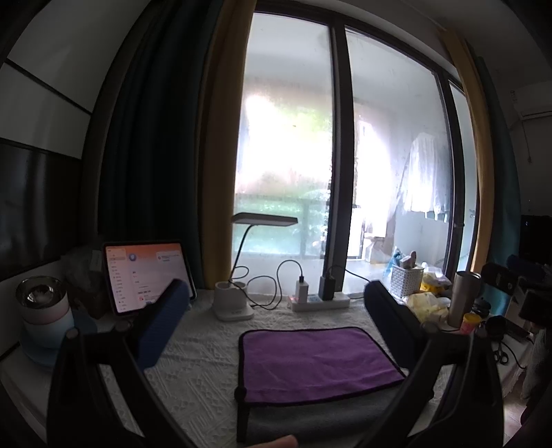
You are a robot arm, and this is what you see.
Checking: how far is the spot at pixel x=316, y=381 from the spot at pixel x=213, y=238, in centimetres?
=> 46.9 cm
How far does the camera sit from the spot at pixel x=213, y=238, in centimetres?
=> 60.6 cm
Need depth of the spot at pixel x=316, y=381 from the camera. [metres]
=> 0.283 m
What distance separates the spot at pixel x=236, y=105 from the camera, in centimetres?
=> 54.8 cm
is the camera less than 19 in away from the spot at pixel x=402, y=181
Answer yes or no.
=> no
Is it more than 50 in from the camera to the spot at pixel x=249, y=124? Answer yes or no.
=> no
